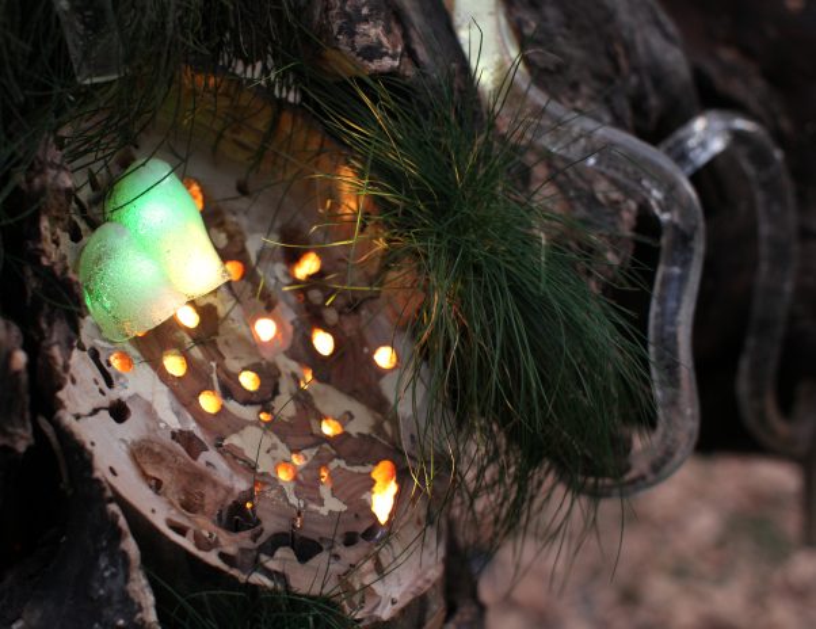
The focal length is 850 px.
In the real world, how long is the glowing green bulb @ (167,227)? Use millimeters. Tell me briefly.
Best guess, 61 mm.
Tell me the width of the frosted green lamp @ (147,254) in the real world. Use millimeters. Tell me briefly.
I'd put it at 59 mm.
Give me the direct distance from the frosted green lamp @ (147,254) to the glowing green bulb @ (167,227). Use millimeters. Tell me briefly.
I get 14 mm.
